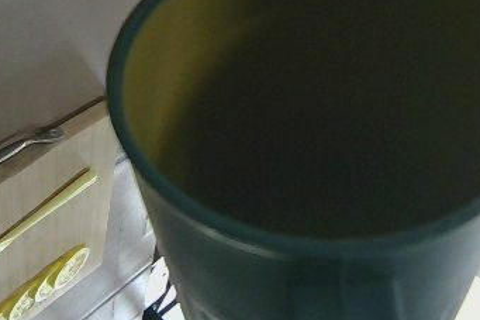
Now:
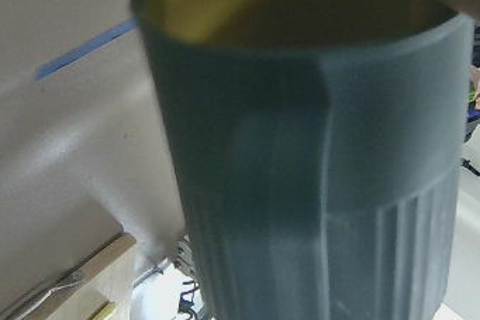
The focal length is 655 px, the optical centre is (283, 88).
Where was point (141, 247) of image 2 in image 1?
hidden
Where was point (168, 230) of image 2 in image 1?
hidden
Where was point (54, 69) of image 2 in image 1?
out of view
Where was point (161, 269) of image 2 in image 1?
hidden
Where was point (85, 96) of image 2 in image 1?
out of view
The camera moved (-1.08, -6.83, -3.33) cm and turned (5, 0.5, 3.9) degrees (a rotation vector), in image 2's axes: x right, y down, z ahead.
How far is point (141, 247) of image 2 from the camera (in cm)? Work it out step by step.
Same point in image 1: hidden, so can't triangulate
Depth by eye ≈ 70.3 cm
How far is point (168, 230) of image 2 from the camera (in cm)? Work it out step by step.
Same point in image 1: hidden, so can't triangulate
Depth by eye ≈ 73.6 cm
